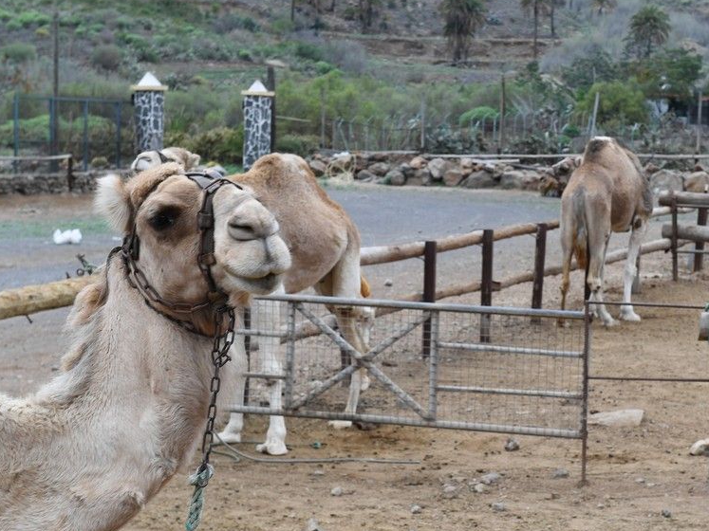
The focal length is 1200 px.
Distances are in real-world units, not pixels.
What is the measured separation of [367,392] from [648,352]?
3180 millimetres

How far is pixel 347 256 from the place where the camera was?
814 cm

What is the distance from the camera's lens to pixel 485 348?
21.7 feet

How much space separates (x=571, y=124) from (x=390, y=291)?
2688 centimetres

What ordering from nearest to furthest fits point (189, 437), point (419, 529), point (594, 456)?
point (189, 437), point (419, 529), point (594, 456)

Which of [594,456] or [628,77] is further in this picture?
[628,77]

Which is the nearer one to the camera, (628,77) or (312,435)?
(312,435)

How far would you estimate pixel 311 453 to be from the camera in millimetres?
7504

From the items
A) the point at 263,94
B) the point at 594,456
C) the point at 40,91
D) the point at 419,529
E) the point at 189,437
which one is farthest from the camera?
the point at 40,91

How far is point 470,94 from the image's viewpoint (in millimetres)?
49394

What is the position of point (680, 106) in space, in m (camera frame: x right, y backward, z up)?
(12.33, -45.24, 6.02)

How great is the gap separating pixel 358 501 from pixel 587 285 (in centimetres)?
643

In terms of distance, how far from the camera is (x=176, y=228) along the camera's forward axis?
3.12m

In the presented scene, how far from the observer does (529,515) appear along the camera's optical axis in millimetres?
6145

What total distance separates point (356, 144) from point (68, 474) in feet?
116

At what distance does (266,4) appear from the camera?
76090mm

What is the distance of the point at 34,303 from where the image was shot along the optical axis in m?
7.33

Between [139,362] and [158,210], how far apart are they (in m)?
0.40

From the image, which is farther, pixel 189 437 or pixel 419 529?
pixel 419 529

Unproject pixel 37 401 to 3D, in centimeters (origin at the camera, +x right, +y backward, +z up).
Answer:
(-82, -312, -35)

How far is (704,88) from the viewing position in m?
47.1

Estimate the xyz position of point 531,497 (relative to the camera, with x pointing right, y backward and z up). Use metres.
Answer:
(0.96, -6.49, -1.26)

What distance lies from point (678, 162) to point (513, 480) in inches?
1052
